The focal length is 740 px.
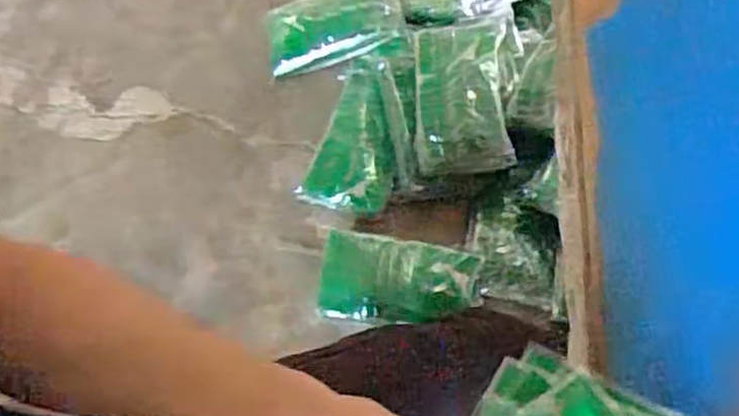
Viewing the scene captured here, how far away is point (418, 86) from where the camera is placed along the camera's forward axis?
4.107ft

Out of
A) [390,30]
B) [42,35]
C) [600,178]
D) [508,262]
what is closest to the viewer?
[600,178]

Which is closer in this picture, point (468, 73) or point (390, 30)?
point (468, 73)

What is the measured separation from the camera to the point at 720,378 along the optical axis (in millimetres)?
467

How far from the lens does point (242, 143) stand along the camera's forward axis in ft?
4.51

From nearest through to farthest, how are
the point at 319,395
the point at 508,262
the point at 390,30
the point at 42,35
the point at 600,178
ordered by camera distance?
the point at 319,395 < the point at 600,178 < the point at 508,262 < the point at 390,30 < the point at 42,35

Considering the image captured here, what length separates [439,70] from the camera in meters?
1.24

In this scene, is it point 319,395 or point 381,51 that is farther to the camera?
point 381,51

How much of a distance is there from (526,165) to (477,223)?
0.13 meters

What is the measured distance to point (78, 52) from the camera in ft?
4.93

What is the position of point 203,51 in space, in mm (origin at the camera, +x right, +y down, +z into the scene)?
(-322, -306, 1454)

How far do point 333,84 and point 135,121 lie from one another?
378 millimetres

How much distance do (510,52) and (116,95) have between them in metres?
0.75

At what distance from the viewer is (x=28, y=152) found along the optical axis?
142.2 cm

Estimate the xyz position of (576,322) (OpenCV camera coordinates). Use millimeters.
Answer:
(138, 76, 490)

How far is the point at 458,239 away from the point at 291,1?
606 mm

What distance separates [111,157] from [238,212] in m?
0.27

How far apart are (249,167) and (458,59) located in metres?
0.43

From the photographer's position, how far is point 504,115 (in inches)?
47.26

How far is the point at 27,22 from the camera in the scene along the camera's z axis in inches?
59.69

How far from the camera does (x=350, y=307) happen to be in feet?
3.87

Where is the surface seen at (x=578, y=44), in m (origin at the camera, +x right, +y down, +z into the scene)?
(0.158, -0.124, 0.545)
